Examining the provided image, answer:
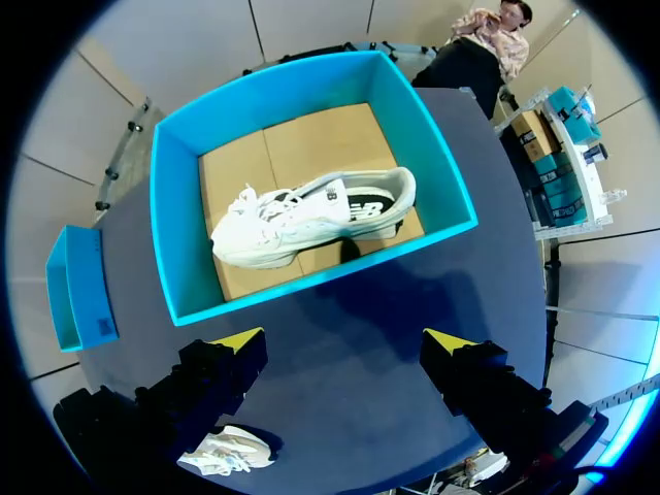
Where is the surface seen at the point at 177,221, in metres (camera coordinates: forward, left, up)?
(0.240, 0.237, 0.046)

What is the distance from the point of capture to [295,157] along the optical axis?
34.1cm

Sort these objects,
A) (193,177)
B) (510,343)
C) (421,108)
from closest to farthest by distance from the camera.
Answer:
(421,108), (193,177), (510,343)

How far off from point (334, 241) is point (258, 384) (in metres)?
0.292

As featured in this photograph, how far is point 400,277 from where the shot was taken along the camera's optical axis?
1.139 ft

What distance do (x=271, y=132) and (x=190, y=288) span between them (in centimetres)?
29.8

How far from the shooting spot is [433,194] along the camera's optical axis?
27.9 centimetres

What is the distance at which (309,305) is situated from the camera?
334 millimetres

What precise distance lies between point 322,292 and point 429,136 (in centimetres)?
27.4

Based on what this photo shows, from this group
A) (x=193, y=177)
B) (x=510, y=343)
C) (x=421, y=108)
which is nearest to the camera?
(x=421, y=108)

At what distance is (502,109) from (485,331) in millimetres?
2182

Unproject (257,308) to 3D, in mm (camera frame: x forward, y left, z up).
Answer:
(328, 143, -90)

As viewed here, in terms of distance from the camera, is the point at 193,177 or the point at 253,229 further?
the point at 193,177

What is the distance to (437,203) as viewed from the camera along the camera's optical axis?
0.278 meters

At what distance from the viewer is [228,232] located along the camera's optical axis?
26.5 centimetres

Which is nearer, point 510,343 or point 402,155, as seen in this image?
point 402,155

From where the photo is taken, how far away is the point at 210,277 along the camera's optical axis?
30.1cm

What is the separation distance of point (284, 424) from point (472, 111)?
82.0 cm

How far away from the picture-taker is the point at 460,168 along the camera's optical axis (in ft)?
1.213

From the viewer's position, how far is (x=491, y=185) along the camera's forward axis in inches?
14.70

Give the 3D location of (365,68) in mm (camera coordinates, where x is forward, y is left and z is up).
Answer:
(256, -34, 301)

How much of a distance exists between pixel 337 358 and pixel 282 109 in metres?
0.438

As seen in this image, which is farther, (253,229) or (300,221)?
(253,229)
